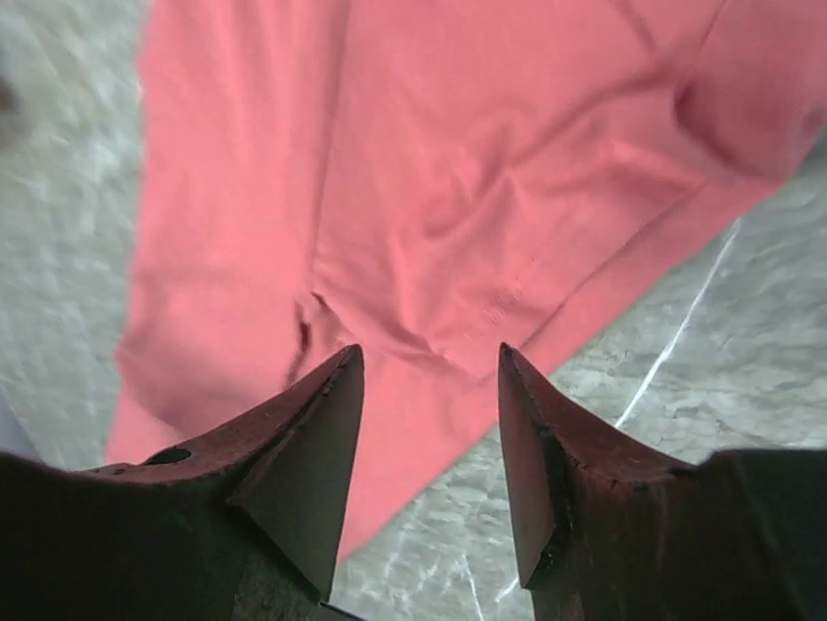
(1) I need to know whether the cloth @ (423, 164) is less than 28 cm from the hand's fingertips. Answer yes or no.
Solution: yes
